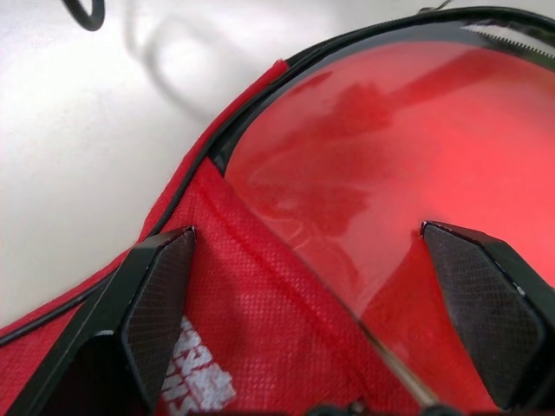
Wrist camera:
distance from camera to the table tennis paddle at pixel (x=364, y=191) (centimetres)	11.0
the spot at (x=153, y=212) z distance from camera (centimetres)	10.7
the spot at (x=492, y=278) camera distance (centimetres)	7.1
viewer distance to the spot at (x=210, y=261) (centimetres)	10.1
the table tennis paddle at pixel (x=364, y=191) ↔ the spot at (x=153, y=212) distance (centimetres)	6.7
the spot at (x=383, y=139) distance to camera (centimetres)	11.8
